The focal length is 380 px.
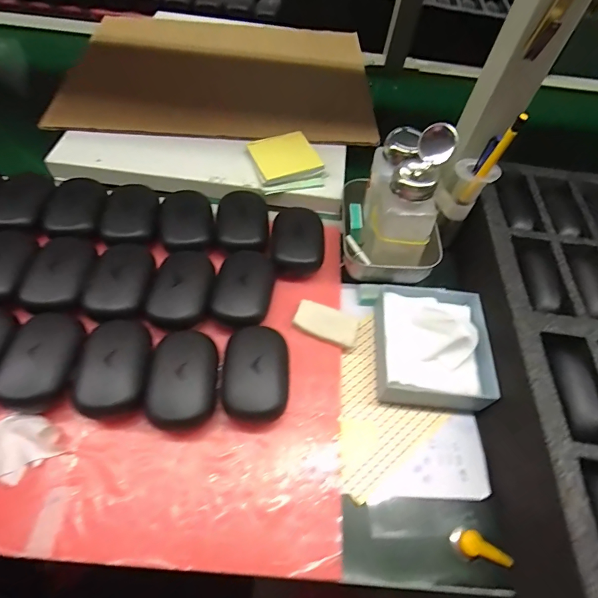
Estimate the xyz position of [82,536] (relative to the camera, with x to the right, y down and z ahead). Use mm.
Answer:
(-161, 177, 282)

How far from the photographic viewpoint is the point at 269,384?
0.322 metres

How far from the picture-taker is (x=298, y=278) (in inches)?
16.05

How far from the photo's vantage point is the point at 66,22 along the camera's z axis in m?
0.694

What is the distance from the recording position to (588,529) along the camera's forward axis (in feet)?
0.793

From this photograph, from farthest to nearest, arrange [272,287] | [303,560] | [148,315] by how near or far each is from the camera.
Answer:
[272,287] → [148,315] → [303,560]

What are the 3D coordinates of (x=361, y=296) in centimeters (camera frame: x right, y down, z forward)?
(6.7, -0.3, 40.9)

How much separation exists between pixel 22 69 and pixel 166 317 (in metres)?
0.808

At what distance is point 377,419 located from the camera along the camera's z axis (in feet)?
1.157

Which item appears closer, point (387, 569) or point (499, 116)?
point (387, 569)

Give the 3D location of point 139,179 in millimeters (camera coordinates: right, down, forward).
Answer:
(-192, -144, 455)

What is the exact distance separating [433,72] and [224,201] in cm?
53.0

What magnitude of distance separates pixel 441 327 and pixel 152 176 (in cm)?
36.9

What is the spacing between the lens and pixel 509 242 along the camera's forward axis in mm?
372

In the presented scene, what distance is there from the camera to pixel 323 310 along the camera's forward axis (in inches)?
15.58

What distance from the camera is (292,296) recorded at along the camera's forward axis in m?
0.397

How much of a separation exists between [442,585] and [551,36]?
0.418 meters

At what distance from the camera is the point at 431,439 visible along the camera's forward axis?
0.346 m

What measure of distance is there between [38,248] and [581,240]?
551 millimetres

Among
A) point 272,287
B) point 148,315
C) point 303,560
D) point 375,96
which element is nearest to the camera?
point 303,560

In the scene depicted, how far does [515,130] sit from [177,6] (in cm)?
69.0

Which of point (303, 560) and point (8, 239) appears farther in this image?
point (8, 239)

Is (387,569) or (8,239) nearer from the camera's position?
(387,569)
